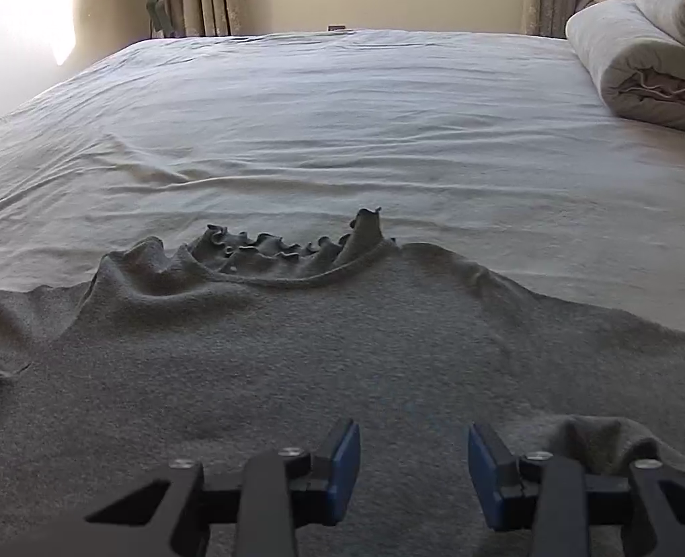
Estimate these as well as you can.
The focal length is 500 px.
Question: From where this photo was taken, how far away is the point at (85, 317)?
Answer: approx. 12.1 inches

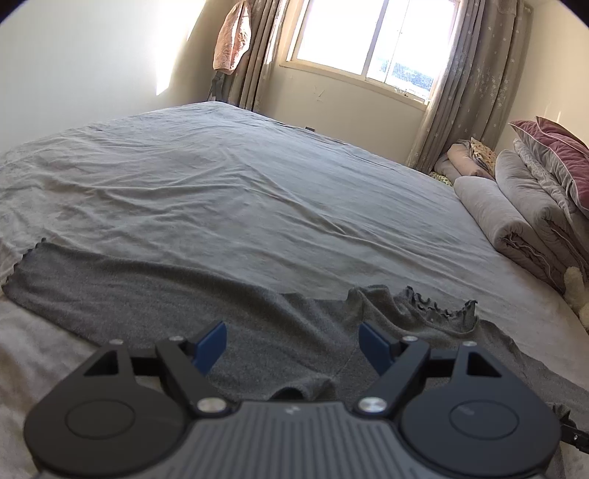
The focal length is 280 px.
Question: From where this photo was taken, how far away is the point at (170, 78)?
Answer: approx. 64.8 inches

